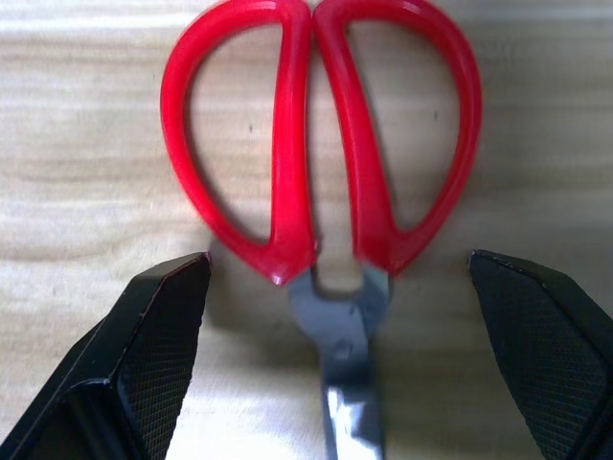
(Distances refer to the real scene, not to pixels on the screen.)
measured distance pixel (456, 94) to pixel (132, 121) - 10.0 centimeters
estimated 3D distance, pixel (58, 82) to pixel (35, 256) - 5.7 centimeters
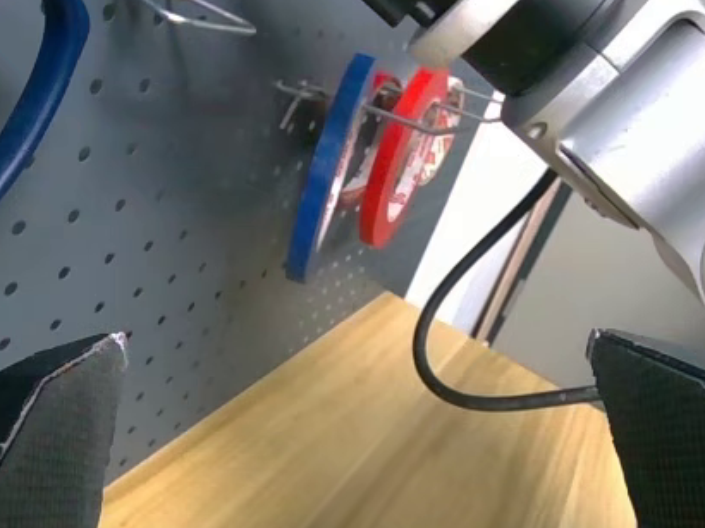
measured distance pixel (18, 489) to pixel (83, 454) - 1.9 centimeters
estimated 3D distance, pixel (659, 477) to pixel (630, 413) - 1.1 centimeters
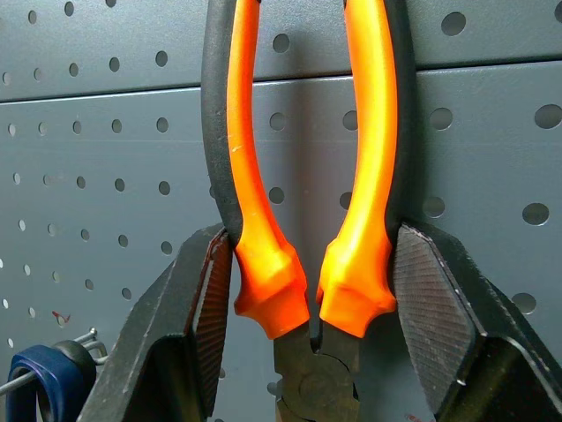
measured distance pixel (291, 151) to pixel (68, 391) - 13.8 centimeters
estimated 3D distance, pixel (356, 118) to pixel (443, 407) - 8.4 centimeters
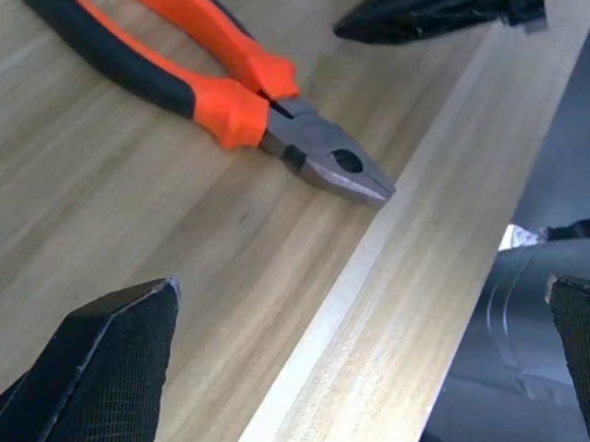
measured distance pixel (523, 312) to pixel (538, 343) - 2.1 centimeters
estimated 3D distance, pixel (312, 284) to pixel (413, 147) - 8.8 centimeters
